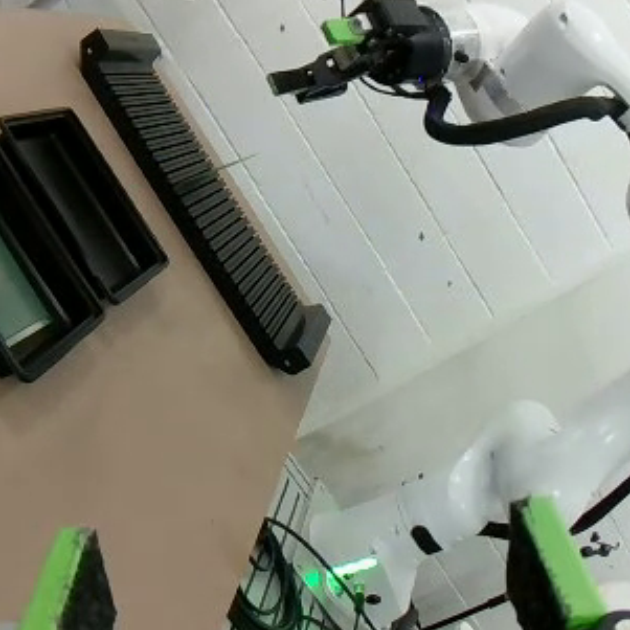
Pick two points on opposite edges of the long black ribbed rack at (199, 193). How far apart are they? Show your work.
Actual size ~ 47.0 cm
Edges: (101, 31), (312, 366)
Size in the image = sqrt((312 - 101)**2 + (366 - 31)**2) = 396 px
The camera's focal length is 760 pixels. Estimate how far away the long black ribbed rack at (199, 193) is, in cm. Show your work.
Depth = focal length * actual size / size in the image = 760 * 47.0 / 396 = 90.2 cm
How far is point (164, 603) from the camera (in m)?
0.509
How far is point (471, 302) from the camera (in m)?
2.018
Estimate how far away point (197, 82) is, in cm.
201.5
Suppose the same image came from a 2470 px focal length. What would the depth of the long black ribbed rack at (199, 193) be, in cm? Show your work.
Depth = focal length * actual size / size in the image = 2470 * 47.0 / 396 = 293.2 cm
